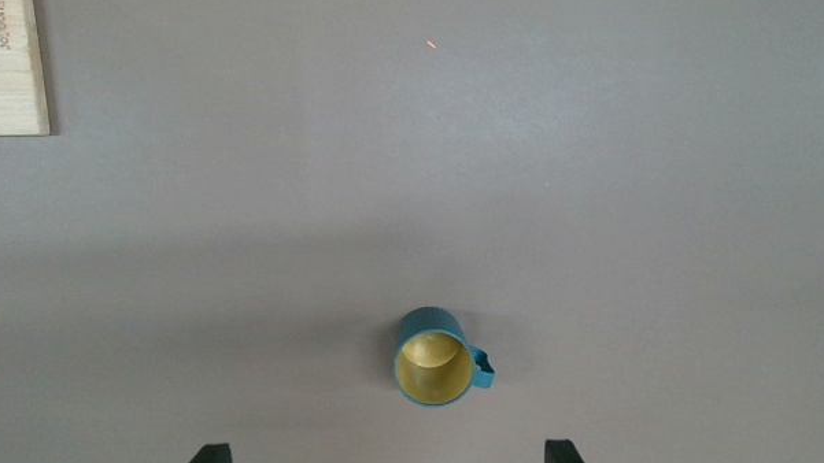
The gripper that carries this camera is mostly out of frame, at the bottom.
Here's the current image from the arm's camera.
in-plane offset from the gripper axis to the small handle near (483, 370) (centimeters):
7.6 right and 10.2 down
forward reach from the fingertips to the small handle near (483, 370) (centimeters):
38.0
